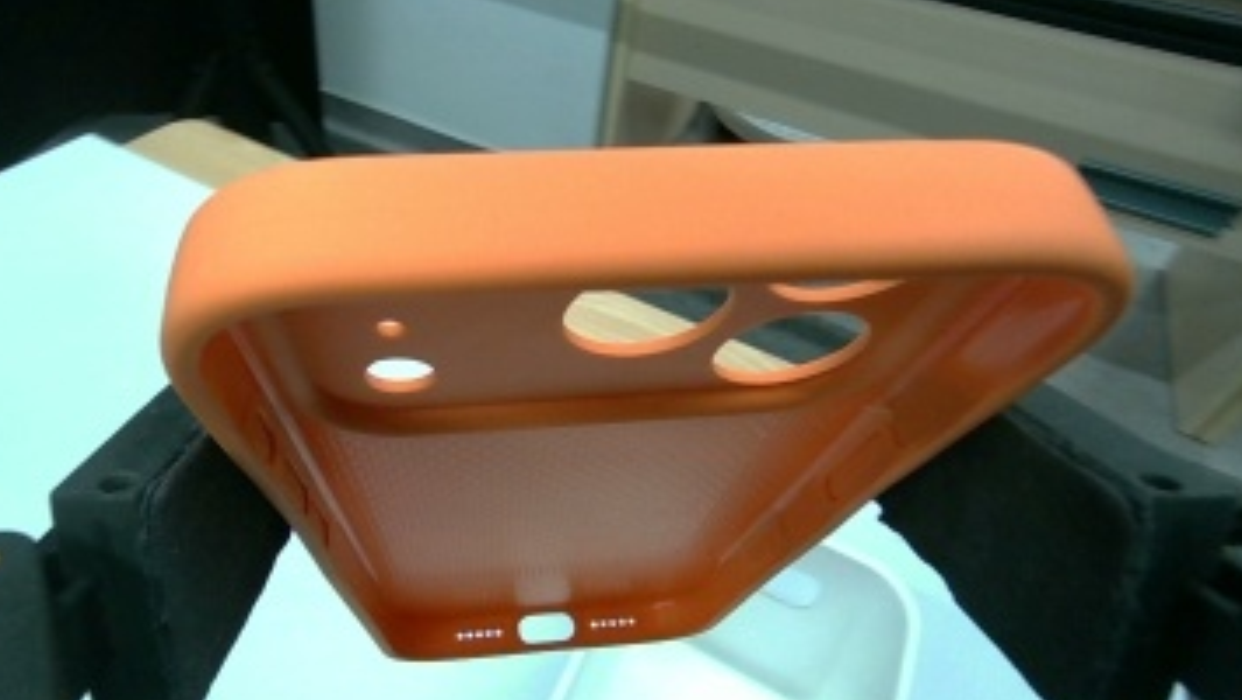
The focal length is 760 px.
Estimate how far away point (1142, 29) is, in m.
0.805
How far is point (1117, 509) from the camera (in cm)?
6.4
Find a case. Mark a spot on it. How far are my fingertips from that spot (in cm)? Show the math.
Where the fingertips would meet: at (579, 386), depth ≈ 11.2 cm
Case: at (621, 418), depth ≈ 8.0 cm
Forward = object depth - fingertip depth = 8.0 - 11.2 = -3.2 cm
Right of the fingertips ≈ 0.2 cm
Down from the fingertips ≈ 0.1 cm
Total distance = √(forward² + right² + down²) = √((-3.2)² + 0.2² + 0.1²) = 3.2 cm
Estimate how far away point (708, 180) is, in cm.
5.3
